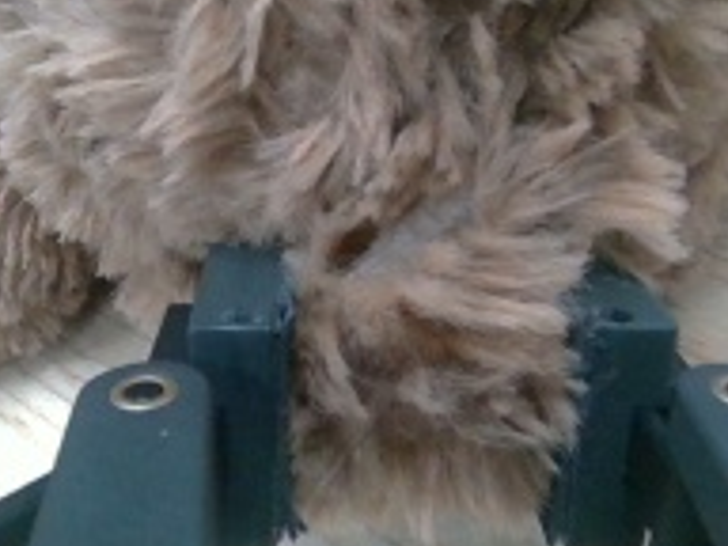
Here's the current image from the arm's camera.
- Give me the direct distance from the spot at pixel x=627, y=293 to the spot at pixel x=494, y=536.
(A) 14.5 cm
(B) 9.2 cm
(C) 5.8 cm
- C
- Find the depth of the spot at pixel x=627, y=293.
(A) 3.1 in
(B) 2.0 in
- A
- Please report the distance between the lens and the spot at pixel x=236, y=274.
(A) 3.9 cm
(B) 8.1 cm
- B
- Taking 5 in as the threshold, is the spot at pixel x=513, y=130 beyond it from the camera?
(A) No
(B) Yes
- A
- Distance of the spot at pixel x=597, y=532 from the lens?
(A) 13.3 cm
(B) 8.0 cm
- B
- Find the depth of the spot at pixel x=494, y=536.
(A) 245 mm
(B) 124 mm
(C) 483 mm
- B
